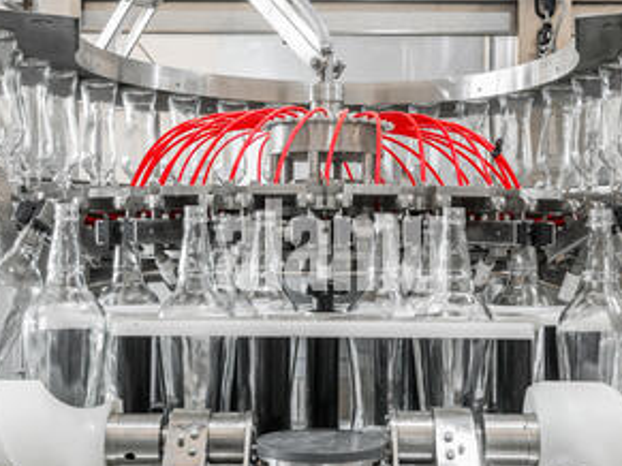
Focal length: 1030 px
Report the depth value at the glass bottle @ (x=597, y=345).
A) 988.1 centimeters B) 109.1 centimeters C) 474.1 centimeters D) 227.5 centimeters
B
What length does the circular metal plate have?
A) 10.1 centimeters B) 4.7 centimeters
A
What's the spatial distance between the glass bottle @ (x=597, y=345) and the circular metal plate @ (x=321, y=445)?
A) 23.2 centimeters B) 13.8 centimeters C) 38.7 centimeters D) 64.7 centimeters
C
